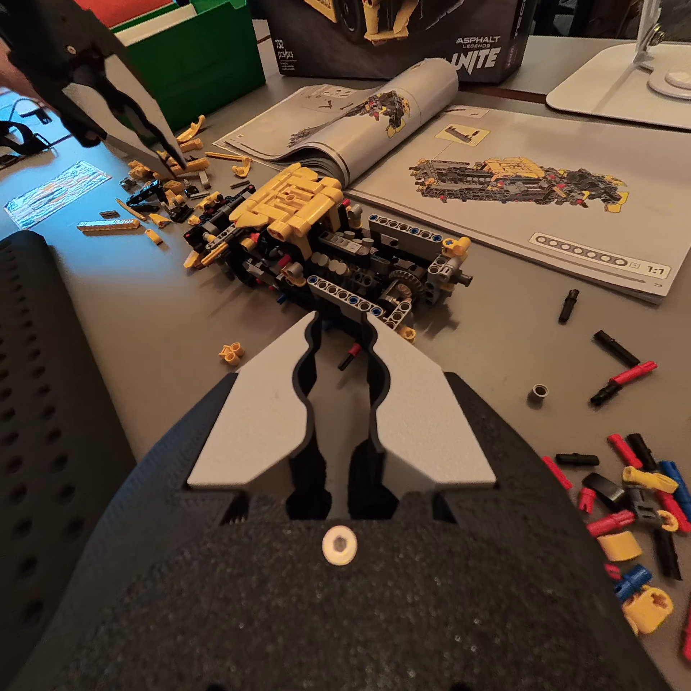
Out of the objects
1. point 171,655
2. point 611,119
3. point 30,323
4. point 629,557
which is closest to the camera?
point 171,655

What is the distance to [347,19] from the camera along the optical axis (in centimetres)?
39.4

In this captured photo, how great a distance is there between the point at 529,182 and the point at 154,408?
0.35 meters

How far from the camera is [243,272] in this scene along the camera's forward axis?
24.2 centimetres

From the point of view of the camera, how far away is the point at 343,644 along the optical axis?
40 millimetres

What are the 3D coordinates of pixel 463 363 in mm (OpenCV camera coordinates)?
(72, 11, 177)

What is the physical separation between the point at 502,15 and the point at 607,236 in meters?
0.29

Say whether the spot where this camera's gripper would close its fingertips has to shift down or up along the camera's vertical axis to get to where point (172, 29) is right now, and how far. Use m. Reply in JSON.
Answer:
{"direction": "up", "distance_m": 0.416}

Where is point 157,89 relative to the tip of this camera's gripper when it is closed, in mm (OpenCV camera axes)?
(-274, -359, 271)

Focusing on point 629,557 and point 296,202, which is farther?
point 296,202

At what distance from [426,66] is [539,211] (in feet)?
0.76

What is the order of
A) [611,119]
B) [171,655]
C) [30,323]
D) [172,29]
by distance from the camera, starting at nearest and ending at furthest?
[171,655]
[30,323]
[611,119]
[172,29]

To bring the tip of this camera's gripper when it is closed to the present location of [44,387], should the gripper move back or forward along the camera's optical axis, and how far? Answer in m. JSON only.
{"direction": "forward", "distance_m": 0.052}

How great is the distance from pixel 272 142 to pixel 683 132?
41.5 centimetres

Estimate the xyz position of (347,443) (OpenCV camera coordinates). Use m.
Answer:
(0.001, 0.056, 0.165)

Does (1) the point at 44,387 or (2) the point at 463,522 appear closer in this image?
(2) the point at 463,522

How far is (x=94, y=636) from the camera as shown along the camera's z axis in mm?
40

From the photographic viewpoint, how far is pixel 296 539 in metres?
0.05

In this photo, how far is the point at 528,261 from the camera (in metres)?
0.21

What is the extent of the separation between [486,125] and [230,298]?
0.32m

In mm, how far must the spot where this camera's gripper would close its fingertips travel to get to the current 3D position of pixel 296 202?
88

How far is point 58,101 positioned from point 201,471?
39.4 cm

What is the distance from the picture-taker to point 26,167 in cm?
51.2

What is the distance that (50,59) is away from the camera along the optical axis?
25.5 centimetres

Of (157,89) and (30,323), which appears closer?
(30,323)

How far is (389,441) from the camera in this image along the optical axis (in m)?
0.07

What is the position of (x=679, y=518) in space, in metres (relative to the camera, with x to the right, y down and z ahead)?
(0.138, 0.071, 0.120)
